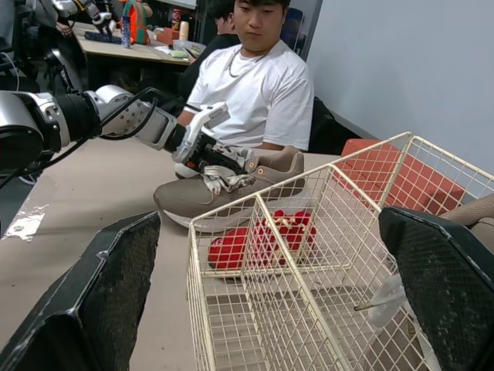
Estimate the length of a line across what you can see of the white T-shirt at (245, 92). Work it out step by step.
Actual span ≈ 39.7 cm
Edge pixels: (193, 89), (312, 96)
Span in the image = √((312 - 193)² + (96 - 89)²) = 119 px
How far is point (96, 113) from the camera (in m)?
0.37
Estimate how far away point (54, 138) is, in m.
0.34
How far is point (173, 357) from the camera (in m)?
0.28
